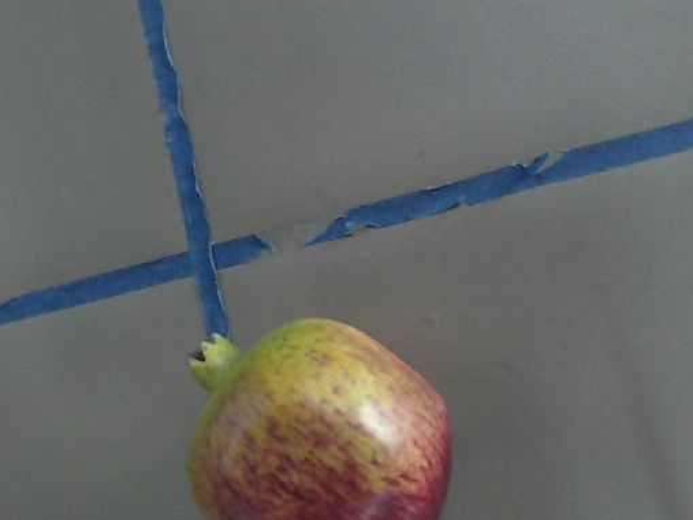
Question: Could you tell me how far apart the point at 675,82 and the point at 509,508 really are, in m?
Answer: 0.156

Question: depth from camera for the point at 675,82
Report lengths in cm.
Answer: 21.6

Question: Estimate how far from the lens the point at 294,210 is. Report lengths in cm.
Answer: 23.9

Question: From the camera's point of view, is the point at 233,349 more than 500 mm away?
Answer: nope

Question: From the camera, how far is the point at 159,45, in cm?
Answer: 25.6

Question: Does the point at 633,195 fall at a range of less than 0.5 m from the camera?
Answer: yep

